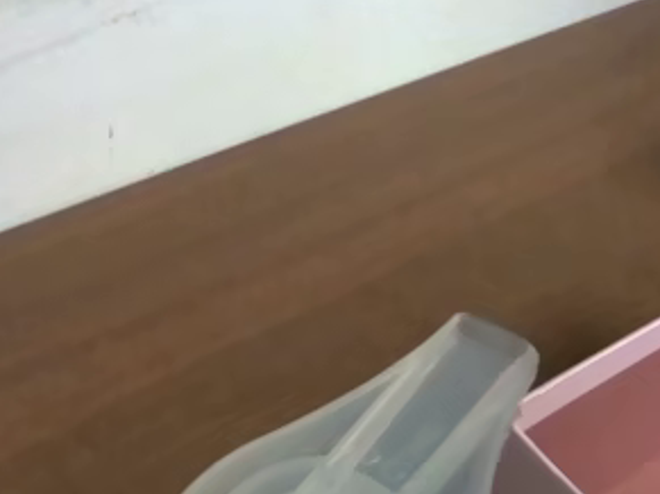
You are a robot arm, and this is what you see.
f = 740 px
### Tell me the distance from the viewpoint to point (x=271, y=304).
roughly 34.9 centimetres

### Checking: how far is point (x=144, y=232) from my camera right now?
roughly 39.6 centimetres

### 26 centimetres — is point (x=37, y=336) closer than that to the camera? Reply YES or NO.
NO

### From the camera, how far is point (x=300, y=273)?
roughly 36.6 centimetres

### Please give distance of point (x=37, y=336) from point (x=300, y=273).
roughly 12.8 centimetres

